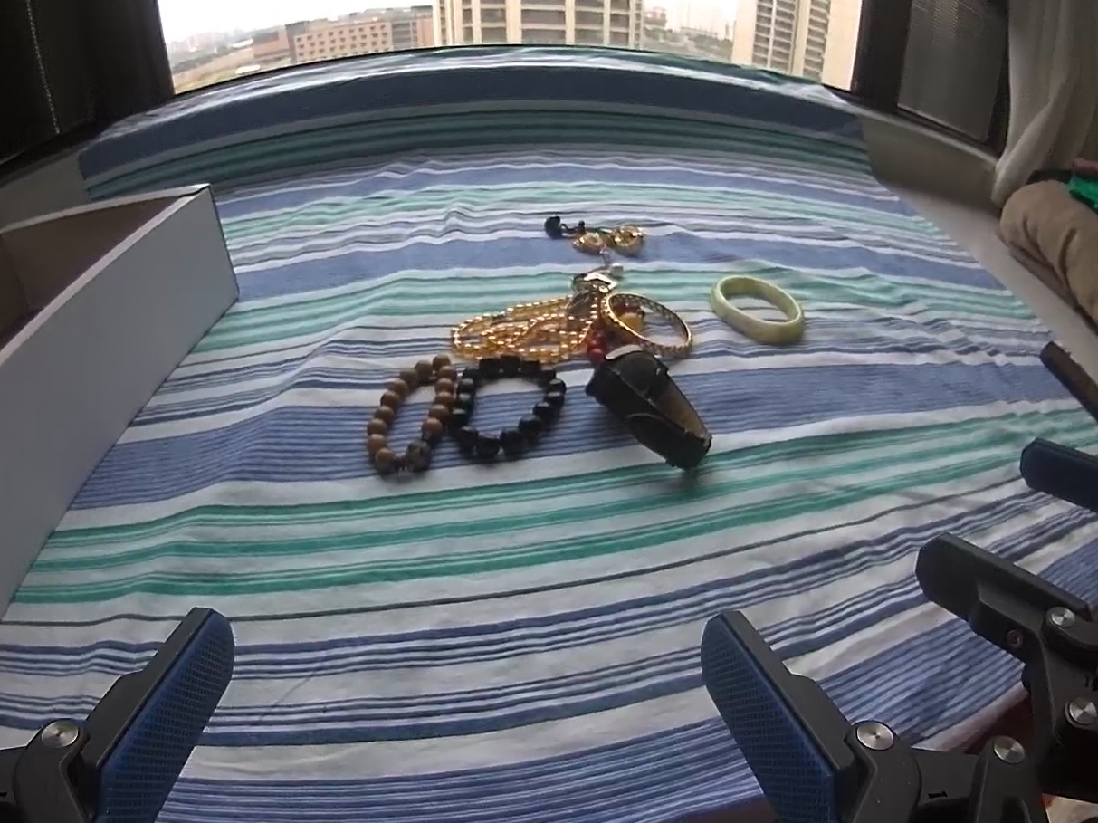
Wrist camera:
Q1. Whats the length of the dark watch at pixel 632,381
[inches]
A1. 2.9

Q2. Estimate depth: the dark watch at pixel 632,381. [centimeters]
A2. 28.9

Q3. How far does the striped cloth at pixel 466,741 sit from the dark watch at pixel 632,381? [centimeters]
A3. 19.6

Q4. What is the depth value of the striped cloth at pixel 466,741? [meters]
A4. 0.196

